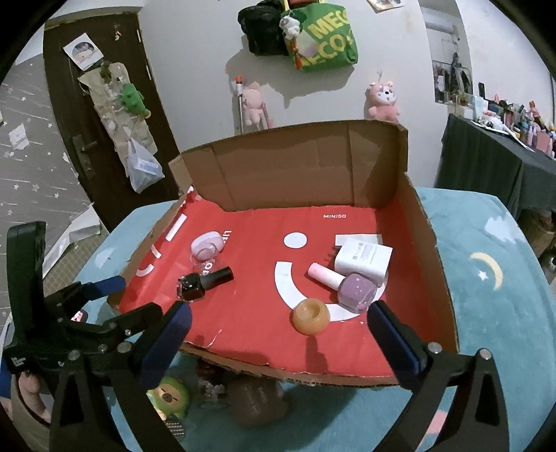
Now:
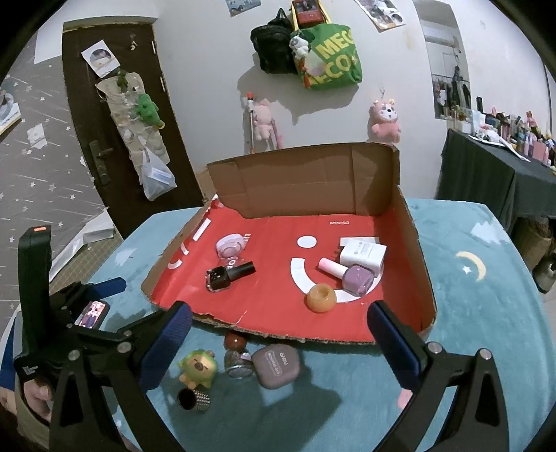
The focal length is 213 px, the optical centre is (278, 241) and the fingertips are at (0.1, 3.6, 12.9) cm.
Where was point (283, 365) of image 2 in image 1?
[262, 403]
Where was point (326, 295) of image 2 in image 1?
[317, 314]
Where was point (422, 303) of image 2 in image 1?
[438, 322]
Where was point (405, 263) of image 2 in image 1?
[414, 269]
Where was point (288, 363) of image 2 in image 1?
[268, 400]
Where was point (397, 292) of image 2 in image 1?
[405, 307]
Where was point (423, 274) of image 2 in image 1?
[439, 284]
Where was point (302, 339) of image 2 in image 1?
[284, 378]
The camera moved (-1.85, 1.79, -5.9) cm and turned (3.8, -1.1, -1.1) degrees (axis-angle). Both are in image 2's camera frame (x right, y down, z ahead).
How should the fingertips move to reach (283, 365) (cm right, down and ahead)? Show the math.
Match in image 1: (262, 403)
Lens distortion: too large to triangulate
Depth by eye ≈ 19.1 cm
Right of the camera ≈ 0.5 cm
Down from the camera ≈ 12.6 cm
Offset = (right, down, depth) - fingertips = (0.5, 12.6, 19.1) - (0.1, 3.6, 12.9) = (0.4, 9.0, 6.2) cm
Is that point where the fingertips would close? no
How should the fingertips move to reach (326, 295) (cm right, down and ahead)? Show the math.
Match in image 1: (317, 314)
Lens distortion: small
Corrected for the turn = (317, 314) rotated by (-3.8, 1.1, 1.1) degrees = (321, 331)
Shift in y = 331 - 295 = 36 px
Pixels from centre = 331 - 241 = 90 px
Depth = (focal length * move down - pixels from centre * move ahead) / shift = (213 * 1.79 - 90 * (-5.9)) / 36 = (381.27 - (-531)) / 36 = 912.27 / 36 = 25.3 cm
Right of the camera ≈ 5.9 cm
Down from the camera ≈ 6.7 cm
Offset = (right, down, depth) - fingertips = (5.9, 6.7, 25.3) - (0.1, 3.6, 12.9) = (5.8, 3.1, 12.4) cm
Is that point where the fingertips would close? no
